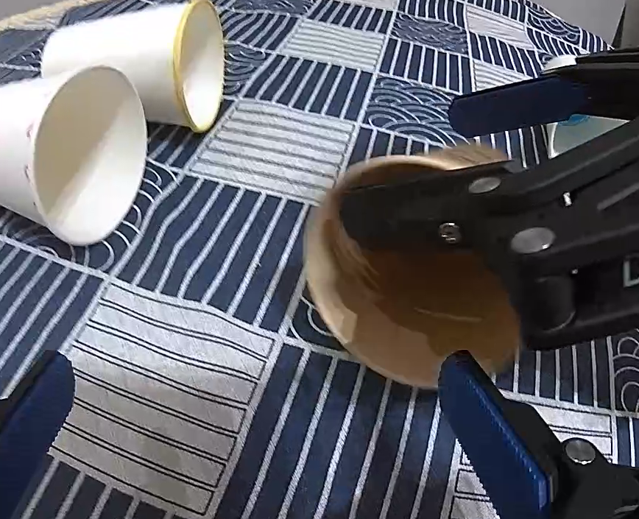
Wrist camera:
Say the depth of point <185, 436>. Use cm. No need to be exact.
Somewhere near 14 centimeters.
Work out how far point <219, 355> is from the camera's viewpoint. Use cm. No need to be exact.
I'd say 16 centimeters.
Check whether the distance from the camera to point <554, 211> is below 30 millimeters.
no
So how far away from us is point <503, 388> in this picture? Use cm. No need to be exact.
The depth is 16 centimeters.
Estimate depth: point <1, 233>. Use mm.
About 177 millimeters.
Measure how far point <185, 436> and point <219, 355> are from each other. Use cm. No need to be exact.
They're about 3 centimeters apart.
